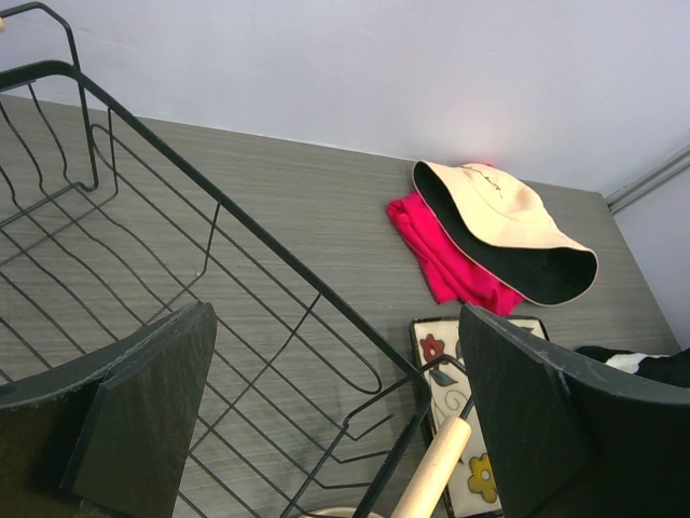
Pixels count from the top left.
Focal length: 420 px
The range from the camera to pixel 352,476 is 0.43 m.
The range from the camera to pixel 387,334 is 0.53 m.
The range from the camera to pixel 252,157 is 0.58 m.
